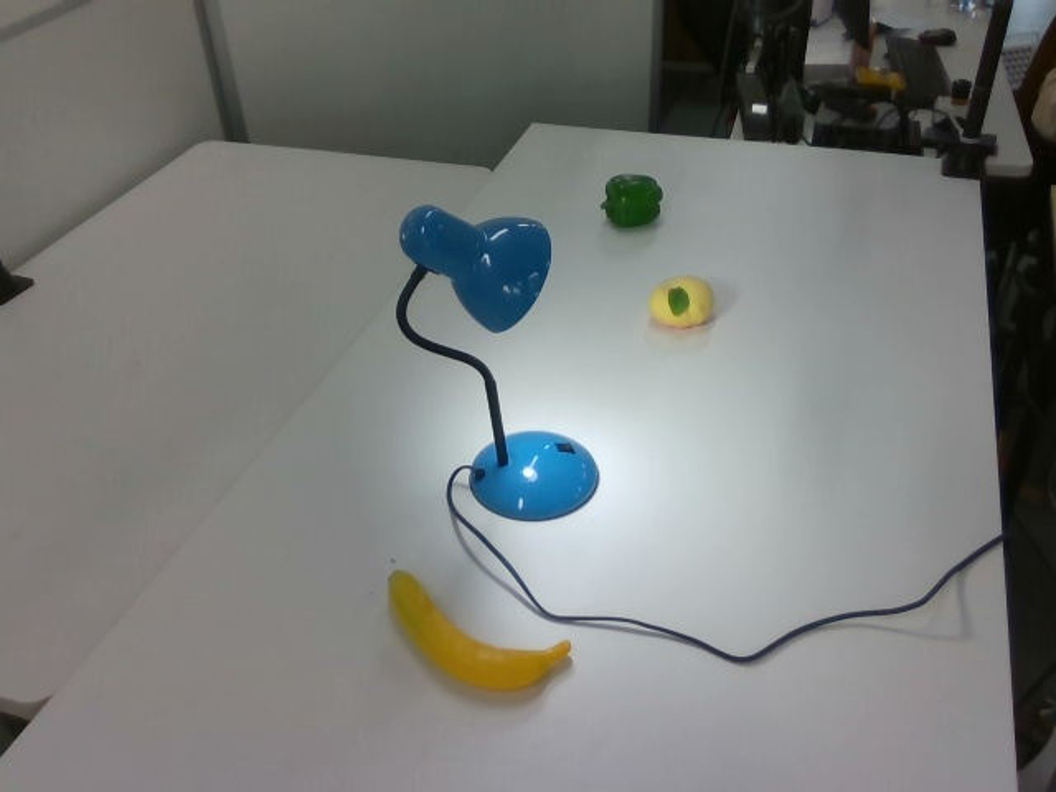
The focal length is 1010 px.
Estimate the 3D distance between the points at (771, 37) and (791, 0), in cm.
3.9
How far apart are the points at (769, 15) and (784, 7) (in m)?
0.01
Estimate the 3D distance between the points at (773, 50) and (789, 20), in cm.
3.6
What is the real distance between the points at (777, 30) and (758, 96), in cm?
6.6
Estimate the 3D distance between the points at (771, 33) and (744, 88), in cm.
5.7
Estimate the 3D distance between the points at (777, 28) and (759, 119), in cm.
9.6
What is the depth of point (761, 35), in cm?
99.4
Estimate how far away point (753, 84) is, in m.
1.02
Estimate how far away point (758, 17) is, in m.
0.98
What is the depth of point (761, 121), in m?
1.07
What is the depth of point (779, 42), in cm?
101.1
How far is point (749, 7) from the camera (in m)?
0.98
